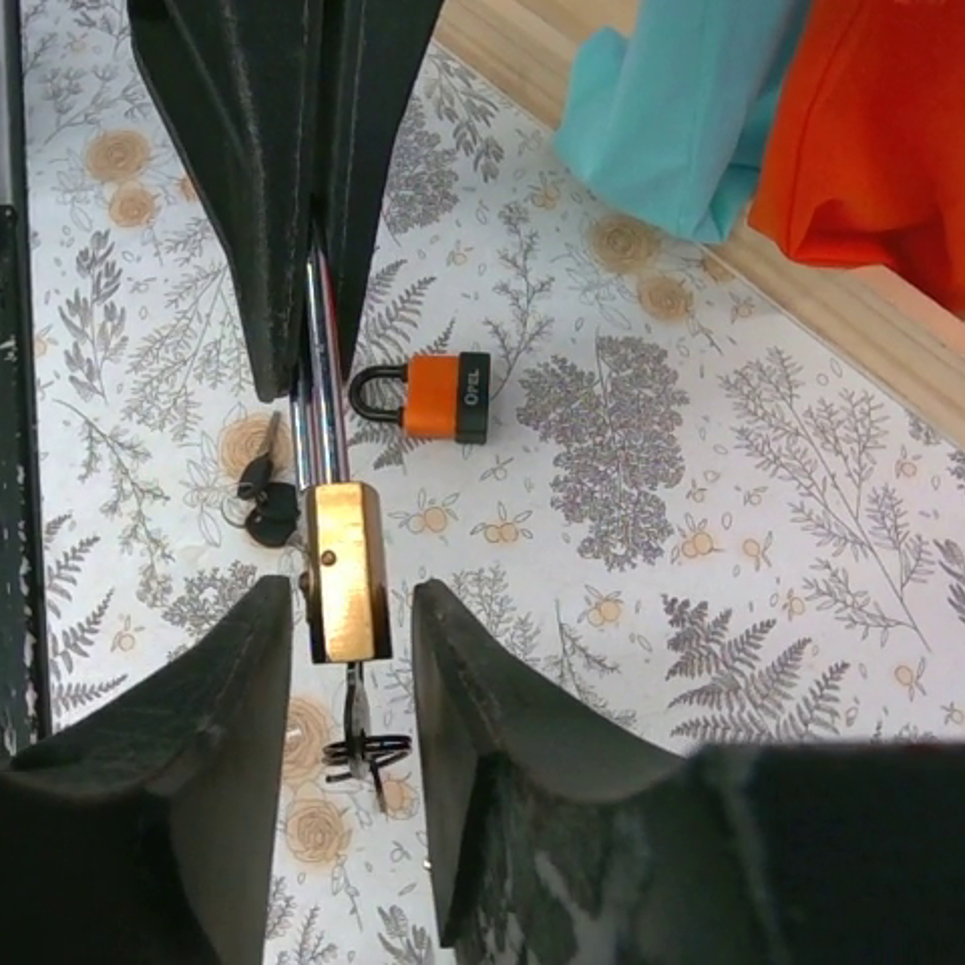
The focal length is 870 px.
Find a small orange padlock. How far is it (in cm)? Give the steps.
Position in the image: (445, 413)
Edge pixels: (419, 356), (419, 437)
Size in pixels = 437 - 356 = 81 px
Actual size ≈ 4.3 cm
Distance = focal length * actual size / size in pixels = 870 * 4.3 / 81 = 46.2 cm
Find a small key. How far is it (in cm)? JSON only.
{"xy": [256, 477], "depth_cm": 43.3}
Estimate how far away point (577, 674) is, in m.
0.408
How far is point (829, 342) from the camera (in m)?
0.465
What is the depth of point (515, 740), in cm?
7.9
